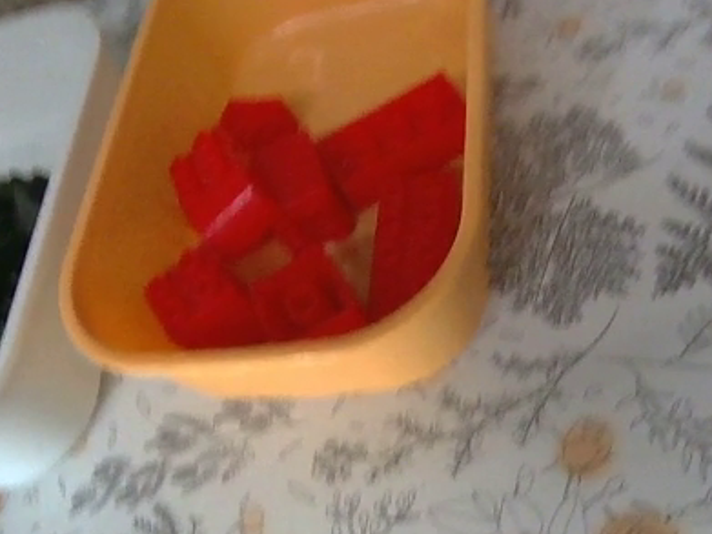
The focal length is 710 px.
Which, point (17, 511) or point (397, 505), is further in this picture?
point (17, 511)

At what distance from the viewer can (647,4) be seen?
32.8 centimetres

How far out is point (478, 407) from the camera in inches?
10.25

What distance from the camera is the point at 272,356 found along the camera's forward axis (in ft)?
0.738

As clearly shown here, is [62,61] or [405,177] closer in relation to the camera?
[405,177]

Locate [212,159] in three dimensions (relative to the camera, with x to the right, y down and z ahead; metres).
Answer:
(-0.058, -0.043, 0.302)

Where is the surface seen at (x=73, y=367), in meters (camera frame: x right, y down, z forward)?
(-0.118, 0.043, 0.310)

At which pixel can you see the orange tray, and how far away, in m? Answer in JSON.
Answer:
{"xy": [295, 361], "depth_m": 0.224}

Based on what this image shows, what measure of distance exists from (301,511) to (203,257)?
10.6cm

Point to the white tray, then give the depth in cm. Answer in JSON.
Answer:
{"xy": [22, 407], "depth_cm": 28.1}

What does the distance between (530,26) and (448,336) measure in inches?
7.23

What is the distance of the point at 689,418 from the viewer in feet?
0.751

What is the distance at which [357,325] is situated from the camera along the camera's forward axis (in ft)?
0.844

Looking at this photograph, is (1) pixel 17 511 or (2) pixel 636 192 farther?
(1) pixel 17 511

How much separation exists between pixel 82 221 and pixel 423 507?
0.565 feet

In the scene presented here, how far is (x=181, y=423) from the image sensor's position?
30.8 centimetres

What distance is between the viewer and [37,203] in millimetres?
365

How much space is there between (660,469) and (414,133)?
16.6 centimetres

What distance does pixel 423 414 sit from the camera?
0.877 feet
